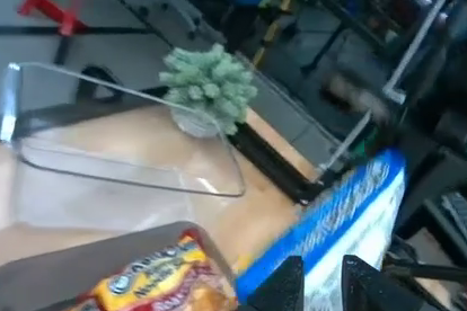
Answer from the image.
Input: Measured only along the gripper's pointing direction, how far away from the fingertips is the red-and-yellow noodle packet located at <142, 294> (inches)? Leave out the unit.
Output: 6.8
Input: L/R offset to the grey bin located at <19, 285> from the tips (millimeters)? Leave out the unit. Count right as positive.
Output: -255
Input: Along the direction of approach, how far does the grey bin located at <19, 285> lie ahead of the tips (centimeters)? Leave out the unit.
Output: 18.8
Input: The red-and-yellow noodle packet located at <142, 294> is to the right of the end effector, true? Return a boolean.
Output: False
